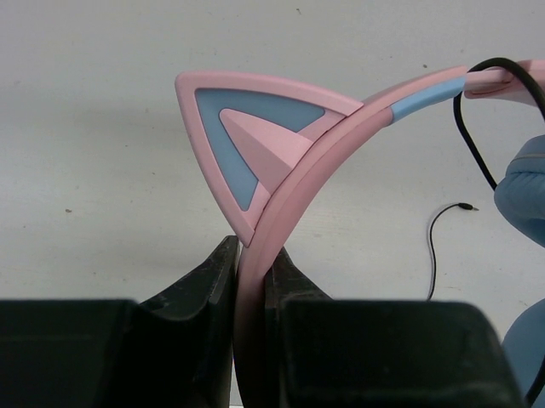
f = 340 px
Where in the image can you see the headband?
339,136

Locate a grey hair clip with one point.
grey hair clip not visible

